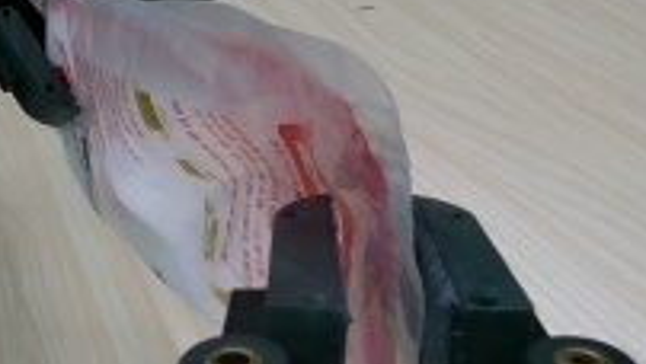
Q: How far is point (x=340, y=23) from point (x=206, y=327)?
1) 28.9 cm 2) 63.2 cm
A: 1
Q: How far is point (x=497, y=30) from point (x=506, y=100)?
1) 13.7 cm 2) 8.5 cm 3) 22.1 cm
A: 2
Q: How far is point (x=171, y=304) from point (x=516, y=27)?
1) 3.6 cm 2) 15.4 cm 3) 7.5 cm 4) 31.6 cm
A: 4
